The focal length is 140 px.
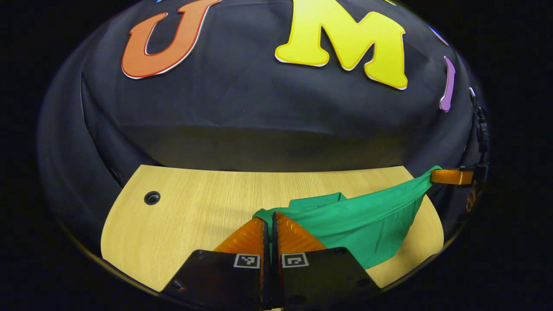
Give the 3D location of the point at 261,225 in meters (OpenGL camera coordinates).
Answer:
(-0.012, -0.069, -0.107)

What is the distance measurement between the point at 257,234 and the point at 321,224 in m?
0.16

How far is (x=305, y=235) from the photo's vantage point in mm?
89

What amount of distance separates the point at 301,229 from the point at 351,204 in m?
0.18

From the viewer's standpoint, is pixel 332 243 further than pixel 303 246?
Yes

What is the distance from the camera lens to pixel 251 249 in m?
0.07

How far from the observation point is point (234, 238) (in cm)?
8.4

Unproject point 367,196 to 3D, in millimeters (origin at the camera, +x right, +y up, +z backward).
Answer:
(198, -97, -237)

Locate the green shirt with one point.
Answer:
(362,220)

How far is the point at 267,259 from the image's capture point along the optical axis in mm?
61

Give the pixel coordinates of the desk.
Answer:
(207, 202)

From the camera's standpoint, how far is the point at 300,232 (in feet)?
0.31

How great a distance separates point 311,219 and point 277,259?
0.17m

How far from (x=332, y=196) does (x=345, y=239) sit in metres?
0.14

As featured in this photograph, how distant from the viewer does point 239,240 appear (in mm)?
82

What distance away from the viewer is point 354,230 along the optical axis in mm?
193

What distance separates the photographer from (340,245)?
168mm

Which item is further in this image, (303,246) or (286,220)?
(286,220)
